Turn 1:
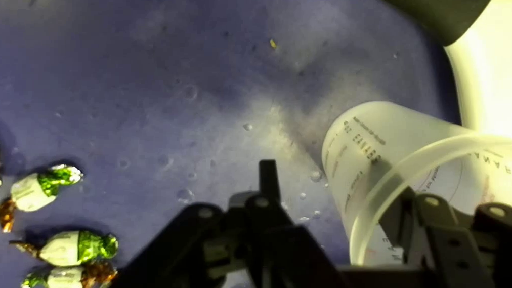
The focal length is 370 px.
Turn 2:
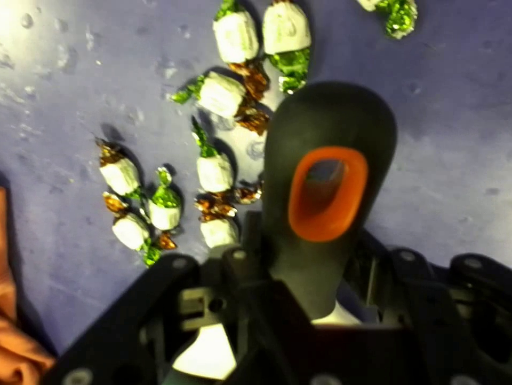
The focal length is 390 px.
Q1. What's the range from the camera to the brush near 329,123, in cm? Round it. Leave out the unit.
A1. 11

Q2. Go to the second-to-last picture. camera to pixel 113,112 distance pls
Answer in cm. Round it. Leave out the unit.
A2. 22

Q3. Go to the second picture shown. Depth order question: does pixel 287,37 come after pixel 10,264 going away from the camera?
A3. Nope.

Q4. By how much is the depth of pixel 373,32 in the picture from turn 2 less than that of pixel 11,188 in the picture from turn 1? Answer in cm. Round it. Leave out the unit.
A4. 3

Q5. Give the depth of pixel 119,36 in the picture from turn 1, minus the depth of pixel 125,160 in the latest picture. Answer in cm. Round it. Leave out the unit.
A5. -4

